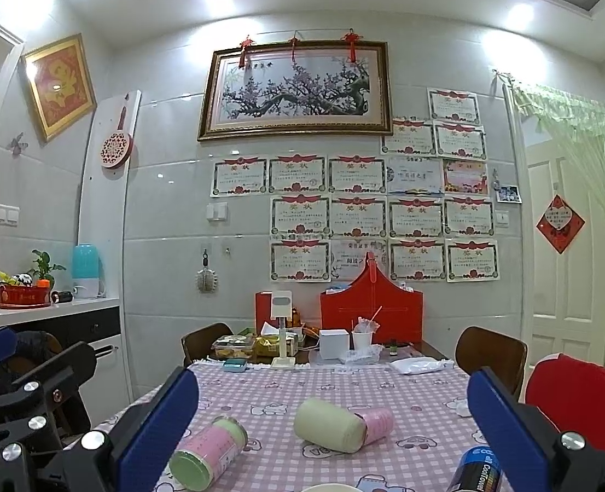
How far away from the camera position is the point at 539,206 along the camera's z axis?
2.007 m

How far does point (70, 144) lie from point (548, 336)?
330.9cm

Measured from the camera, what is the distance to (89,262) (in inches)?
58.76

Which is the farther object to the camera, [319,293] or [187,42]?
[187,42]

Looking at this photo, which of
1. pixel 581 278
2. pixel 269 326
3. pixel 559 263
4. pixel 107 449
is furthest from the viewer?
pixel 559 263

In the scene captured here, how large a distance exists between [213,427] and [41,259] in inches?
54.00

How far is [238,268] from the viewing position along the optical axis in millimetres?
1548

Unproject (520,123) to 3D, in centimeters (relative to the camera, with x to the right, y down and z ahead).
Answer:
(113.4, -68.5, 144.4)

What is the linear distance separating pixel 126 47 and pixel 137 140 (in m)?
0.796

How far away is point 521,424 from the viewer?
2.64 inches

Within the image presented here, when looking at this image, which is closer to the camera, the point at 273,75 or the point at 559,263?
the point at 273,75

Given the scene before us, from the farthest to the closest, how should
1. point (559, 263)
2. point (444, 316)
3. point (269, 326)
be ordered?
1. point (559, 263)
2. point (444, 316)
3. point (269, 326)

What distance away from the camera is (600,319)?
4.923 feet

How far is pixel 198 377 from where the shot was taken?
853 millimetres

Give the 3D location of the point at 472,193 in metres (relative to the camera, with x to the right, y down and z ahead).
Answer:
(0.805, -0.265, 1.460)

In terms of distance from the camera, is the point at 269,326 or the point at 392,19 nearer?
the point at 269,326

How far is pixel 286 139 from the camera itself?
1.573 m

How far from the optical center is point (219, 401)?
2.243ft

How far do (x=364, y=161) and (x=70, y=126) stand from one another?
162.8 centimetres

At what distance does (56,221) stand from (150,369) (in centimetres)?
93.4

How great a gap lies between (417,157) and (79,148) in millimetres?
1852

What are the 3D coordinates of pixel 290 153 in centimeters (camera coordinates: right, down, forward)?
(-6.2, -43.8, 156.6)

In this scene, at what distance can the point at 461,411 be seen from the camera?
56.7 cm
